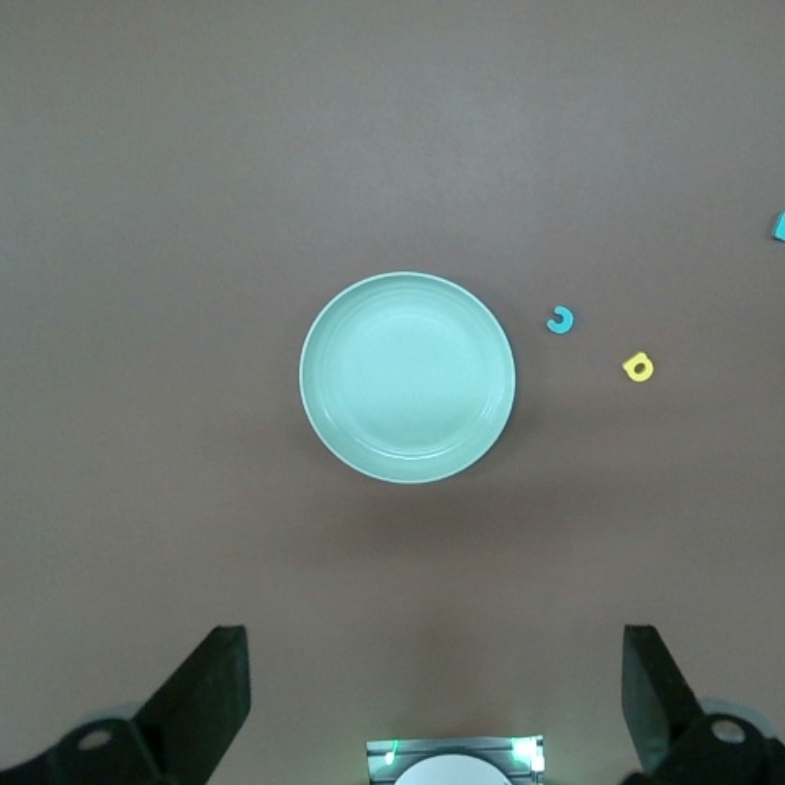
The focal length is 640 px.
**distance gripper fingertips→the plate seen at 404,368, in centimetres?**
Looks like 44.8 centimetres.

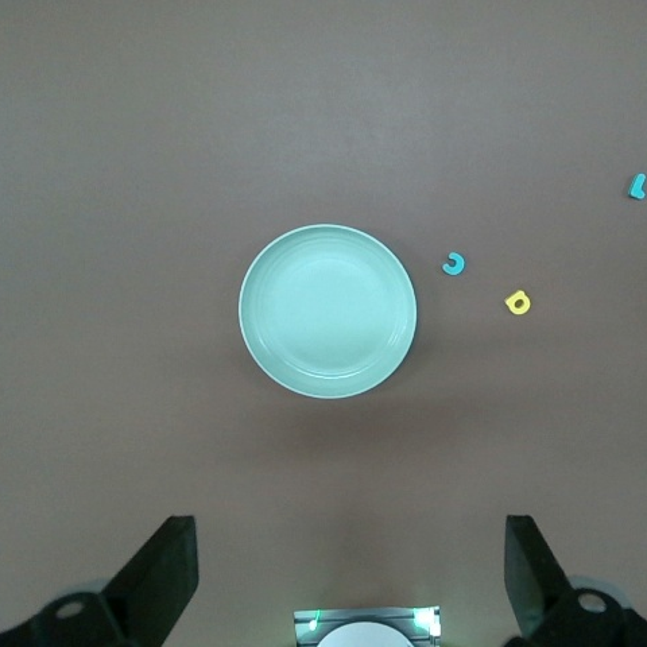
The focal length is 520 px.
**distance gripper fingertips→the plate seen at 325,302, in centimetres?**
Looks like 44.7 centimetres.

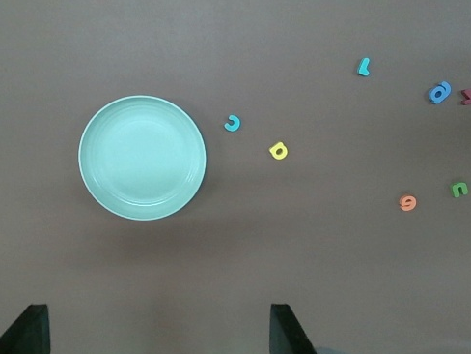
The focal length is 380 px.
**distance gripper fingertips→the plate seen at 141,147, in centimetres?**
Looks like 44.7 centimetres.

